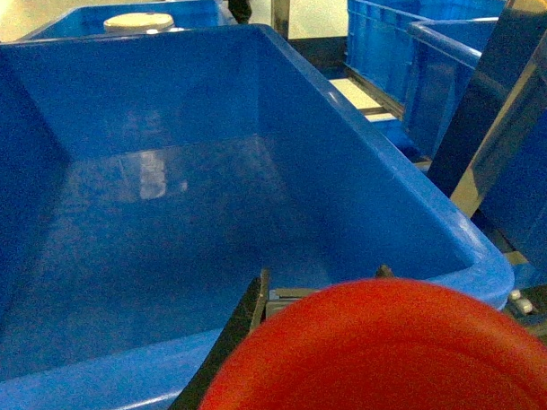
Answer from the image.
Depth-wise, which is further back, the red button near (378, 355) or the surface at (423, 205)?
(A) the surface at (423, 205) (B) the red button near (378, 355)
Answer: A
